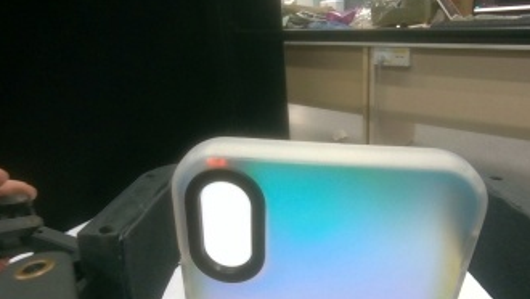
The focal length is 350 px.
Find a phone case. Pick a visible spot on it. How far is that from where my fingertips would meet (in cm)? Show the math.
Where the fingertips would meet: at (313, 180), depth ≈ 11.2 cm
Phone case: at (366, 214), depth ≈ 7.9 cm
Ahead = object depth - fingertip depth = 7.9 - 11.2 = -3.3 cm
Right of the fingertips ≈ 0.9 cm
Down from the fingertips ≈ 0.6 cm
Total distance = sqrt(ahead^2 + right^2 + down^2) = sqrt((-3.3)^2 + 0.9^2 + 0.6^2) = 3.5 cm
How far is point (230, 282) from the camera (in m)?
0.086
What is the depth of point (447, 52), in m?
1.439
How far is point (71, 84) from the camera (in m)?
1.069
